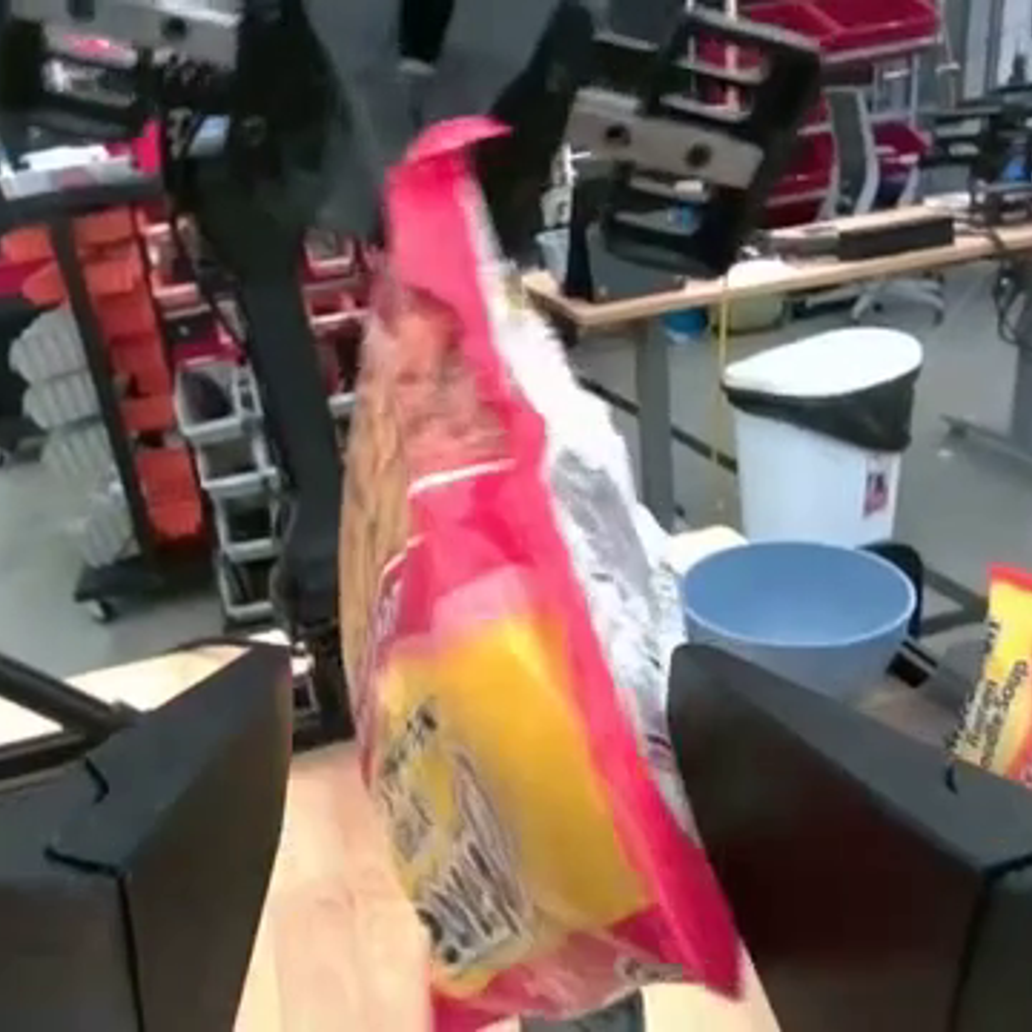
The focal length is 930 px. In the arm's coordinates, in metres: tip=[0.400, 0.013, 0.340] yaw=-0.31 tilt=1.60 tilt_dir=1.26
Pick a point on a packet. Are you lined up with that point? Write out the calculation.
Packet: at (497, 689)
Spot straight below the gripper: (477, 680)
Error right in the image ≈ 0.002 m
Error up in the image ≈ -0.011 m
Image right, in the arm's axes = (cos(yaw), sin(yaw)) = (cos(-0.31), sin(-0.31)) = (0.952, -0.305)
Image up, in the arm's axes = (-sin(yaw), cos(yaw)) = (0.305, 0.952)
Move = error right * image right + error up * image up = 0.002 * (0.952, -0.305) + (-0.011) * (0.305, 0.952) = (-0.001, -0.011) m
Goal = tip + move = (0.400, 0.013) + (-0.001, -0.011) = (0.399, 0.002) m
Distance to move = sqrt((-0.001)^2 + (-0.011)^2) = 0.011 m
Lined up (within 0.02 m)? 0.011 < 0.02, so yes
